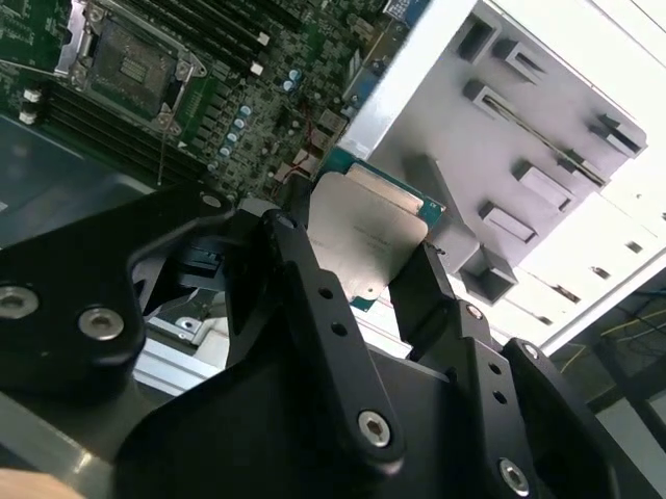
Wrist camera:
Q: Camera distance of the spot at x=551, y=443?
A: 9.3 centimetres
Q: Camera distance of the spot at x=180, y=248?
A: 9.6 centimetres
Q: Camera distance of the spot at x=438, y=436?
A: 7.5 centimetres
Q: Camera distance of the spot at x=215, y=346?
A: 27.6 centimetres
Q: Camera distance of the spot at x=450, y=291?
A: 12.8 centimetres
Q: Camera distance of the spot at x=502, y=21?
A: 31.2 centimetres
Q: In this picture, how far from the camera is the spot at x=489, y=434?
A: 7.2 centimetres
